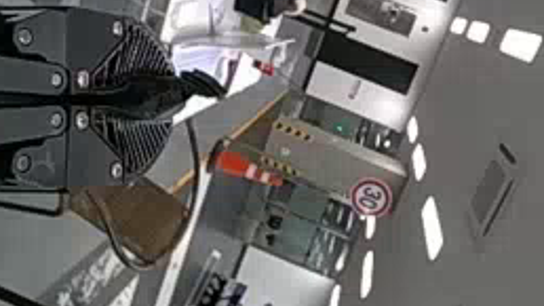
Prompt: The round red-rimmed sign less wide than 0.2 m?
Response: No

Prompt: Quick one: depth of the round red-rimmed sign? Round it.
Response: 5.3 m

